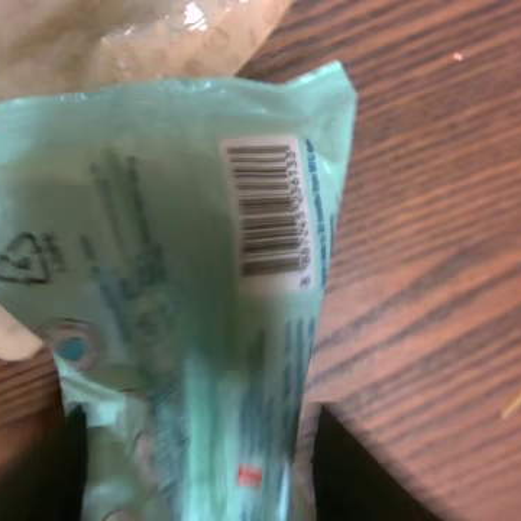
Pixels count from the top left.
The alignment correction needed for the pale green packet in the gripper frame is 0 inches left and 2 inches up.
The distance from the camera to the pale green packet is 3 inches.
